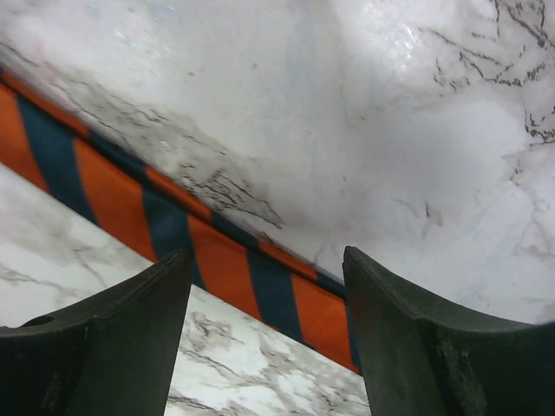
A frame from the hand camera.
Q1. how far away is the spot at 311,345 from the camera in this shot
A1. It's roughly 186 millimeters from the lens.

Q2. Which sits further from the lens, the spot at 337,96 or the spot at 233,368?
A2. The spot at 233,368 is farther.

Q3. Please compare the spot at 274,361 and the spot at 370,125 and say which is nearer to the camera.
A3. The spot at 370,125 is the nearer one.

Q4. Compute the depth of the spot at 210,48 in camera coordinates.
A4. Looks like 122 millimeters.

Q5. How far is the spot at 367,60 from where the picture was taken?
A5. The spot at 367,60 sits about 119 millimeters away.

